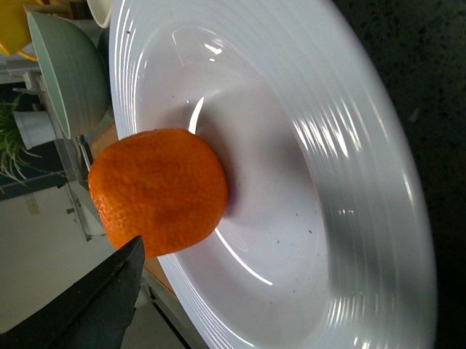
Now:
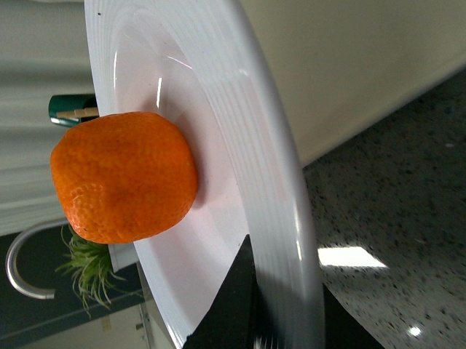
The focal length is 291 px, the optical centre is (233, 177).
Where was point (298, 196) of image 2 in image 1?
moved
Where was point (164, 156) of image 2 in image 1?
moved
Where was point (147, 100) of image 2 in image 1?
moved
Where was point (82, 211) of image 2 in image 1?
moved
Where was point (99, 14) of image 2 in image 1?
moved
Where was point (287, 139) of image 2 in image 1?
moved
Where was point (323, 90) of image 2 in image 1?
out of view
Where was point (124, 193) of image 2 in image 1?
moved
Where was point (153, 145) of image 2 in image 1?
moved
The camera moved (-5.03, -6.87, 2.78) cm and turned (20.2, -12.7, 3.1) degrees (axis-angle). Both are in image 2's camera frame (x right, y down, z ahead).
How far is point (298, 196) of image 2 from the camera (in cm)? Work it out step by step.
Same point in image 1: it moved, so can't triangulate
Depth ≈ 5.6 cm
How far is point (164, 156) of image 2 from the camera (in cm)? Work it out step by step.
Same point in image 1: it moved, so can't triangulate
Depth ≈ 14.1 cm
